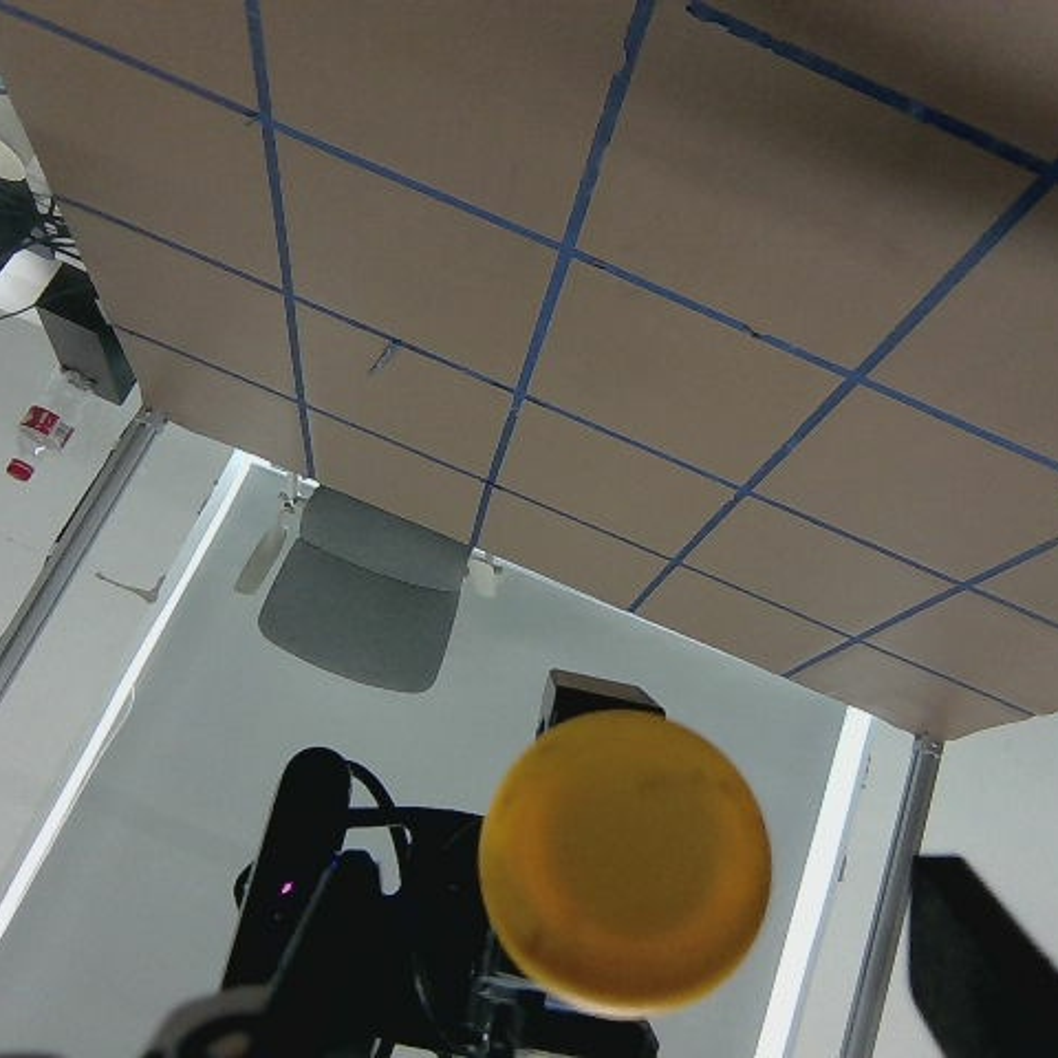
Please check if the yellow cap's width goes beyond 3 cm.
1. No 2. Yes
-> 2
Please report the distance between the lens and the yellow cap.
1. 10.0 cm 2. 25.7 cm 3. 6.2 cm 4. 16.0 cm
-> 4
